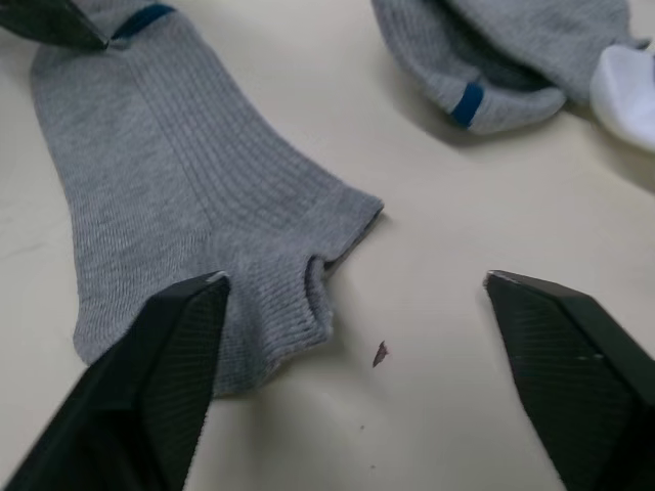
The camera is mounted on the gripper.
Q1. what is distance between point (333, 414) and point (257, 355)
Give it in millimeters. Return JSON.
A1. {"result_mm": 24}

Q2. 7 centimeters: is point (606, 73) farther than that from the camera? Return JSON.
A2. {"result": true}

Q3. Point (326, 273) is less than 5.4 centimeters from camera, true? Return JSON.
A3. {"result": false}

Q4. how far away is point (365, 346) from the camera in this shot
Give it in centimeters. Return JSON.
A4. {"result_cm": 10.5}

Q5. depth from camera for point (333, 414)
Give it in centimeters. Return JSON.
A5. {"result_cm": 9.7}

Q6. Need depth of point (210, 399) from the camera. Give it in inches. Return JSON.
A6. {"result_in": 3.4}

